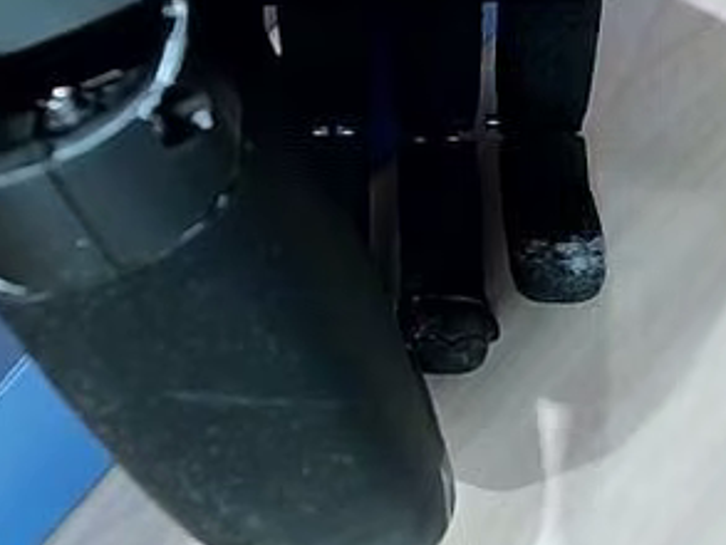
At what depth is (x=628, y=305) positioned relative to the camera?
0.453 ft

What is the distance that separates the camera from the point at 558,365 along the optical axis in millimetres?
141

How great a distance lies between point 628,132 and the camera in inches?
6.06

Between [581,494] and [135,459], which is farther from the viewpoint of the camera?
[581,494]

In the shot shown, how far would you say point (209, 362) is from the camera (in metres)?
0.065

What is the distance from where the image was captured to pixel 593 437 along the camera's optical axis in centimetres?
13.2

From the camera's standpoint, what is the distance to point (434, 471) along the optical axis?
0.283 feet

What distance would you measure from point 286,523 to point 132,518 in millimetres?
119

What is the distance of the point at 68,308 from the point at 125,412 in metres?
0.012

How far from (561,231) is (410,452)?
0.196 ft

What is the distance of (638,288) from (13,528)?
0.500 ft

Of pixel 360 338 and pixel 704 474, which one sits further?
pixel 704 474

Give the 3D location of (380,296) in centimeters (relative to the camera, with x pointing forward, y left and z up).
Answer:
(7.7, -0.2, -0.2)

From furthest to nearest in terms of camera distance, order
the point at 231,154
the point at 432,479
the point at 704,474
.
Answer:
the point at 704,474, the point at 432,479, the point at 231,154

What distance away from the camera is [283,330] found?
0.065 meters

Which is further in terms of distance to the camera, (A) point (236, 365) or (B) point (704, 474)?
(B) point (704, 474)

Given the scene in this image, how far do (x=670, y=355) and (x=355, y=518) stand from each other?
7.3cm

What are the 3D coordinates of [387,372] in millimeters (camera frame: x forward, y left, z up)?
(77, -2, -10)

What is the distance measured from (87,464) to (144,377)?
137mm

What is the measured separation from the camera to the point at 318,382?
7.0cm

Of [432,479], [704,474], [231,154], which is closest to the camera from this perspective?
[231,154]

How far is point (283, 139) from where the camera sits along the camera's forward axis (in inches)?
2.47

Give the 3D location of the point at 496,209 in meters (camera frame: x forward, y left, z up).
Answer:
(0.154, -0.028, 0.013)
